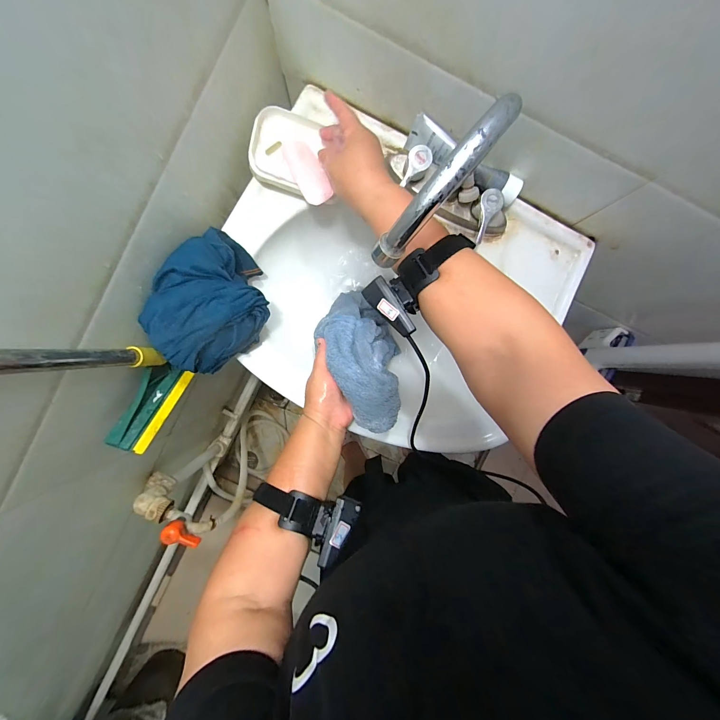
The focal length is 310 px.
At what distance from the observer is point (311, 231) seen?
1.515ft

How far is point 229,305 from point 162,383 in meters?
0.17

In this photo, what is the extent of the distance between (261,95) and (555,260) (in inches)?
17.43

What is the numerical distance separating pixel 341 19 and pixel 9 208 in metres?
0.33

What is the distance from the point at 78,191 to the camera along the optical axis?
0.807 ft

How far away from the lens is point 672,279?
1.643ft

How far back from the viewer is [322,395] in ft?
1.24

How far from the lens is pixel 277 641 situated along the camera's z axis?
248 millimetres

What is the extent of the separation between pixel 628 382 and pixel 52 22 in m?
1.23

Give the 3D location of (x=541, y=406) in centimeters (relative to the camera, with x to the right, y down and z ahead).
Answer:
(12.4, 3.2, 21.4)

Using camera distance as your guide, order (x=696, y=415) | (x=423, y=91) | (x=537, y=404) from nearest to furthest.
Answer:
1. (x=537, y=404)
2. (x=423, y=91)
3. (x=696, y=415)

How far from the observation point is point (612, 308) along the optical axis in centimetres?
64.7

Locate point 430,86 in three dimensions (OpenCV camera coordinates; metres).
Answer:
(0.074, -0.287, 0.330)

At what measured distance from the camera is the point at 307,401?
0.38m

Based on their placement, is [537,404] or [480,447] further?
[480,447]

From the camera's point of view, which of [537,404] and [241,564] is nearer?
[537,404]

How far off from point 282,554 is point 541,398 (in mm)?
264

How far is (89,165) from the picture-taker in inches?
9.61

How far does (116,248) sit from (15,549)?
1.235ft

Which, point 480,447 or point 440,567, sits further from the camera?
point 480,447

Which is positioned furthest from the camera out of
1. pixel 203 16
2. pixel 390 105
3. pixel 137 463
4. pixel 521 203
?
pixel 137 463

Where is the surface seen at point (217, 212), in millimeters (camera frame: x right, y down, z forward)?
(-188, -194, 413)

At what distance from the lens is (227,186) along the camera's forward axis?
0.41 meters
